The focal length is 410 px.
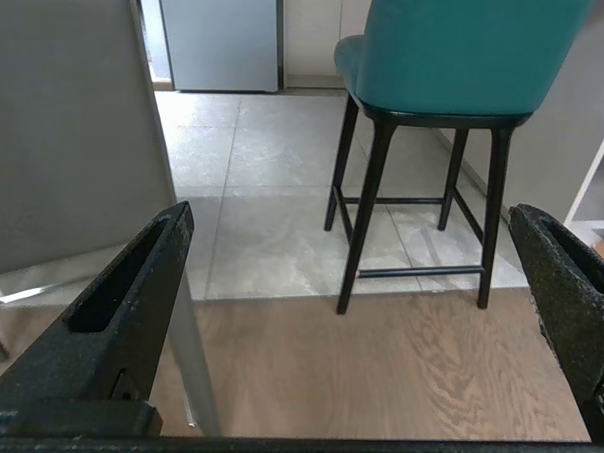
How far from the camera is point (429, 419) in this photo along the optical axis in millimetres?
820

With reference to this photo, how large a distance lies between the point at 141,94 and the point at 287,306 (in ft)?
2.564

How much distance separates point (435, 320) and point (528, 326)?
0.795ft

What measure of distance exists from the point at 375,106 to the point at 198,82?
189.1 centimetres

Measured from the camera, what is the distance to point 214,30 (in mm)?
2228

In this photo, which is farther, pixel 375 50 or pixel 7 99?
pixel 375 50

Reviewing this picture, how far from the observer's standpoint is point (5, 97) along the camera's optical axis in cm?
32.6

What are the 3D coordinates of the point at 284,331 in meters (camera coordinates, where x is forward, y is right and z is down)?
(1.003, -0.042, 0.259)

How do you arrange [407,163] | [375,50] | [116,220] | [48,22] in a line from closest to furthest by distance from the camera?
1. [48,22]
2. [116,220]
3. [375,50]
4. [407,163]

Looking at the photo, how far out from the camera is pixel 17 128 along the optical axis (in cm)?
34.1

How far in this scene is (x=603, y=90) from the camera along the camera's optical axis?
0.875m

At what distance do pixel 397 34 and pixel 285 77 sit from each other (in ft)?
6.428

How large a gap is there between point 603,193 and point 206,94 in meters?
2.001

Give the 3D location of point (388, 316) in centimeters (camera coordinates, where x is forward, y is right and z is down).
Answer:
(104.2, 22.5, 23.3)

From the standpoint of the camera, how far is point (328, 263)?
1205 millimetres

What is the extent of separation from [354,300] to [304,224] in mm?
369

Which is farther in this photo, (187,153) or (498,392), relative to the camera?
(187,153)

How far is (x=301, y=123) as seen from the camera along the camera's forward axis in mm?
2072

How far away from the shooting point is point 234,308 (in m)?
1.061

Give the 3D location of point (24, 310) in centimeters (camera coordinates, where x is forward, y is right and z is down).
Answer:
(104.5, -69.2, 21.0)

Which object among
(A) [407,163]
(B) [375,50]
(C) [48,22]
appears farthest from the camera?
(A) [407,163]

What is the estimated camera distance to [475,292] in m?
1.115

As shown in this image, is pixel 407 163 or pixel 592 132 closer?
pixel 592 132
